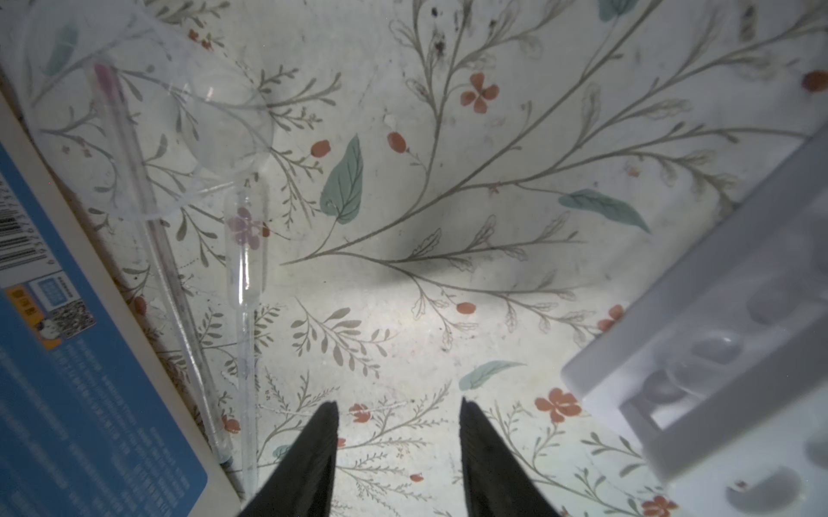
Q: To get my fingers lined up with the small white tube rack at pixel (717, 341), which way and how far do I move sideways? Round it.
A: I'd say 0.11 metres to the right.
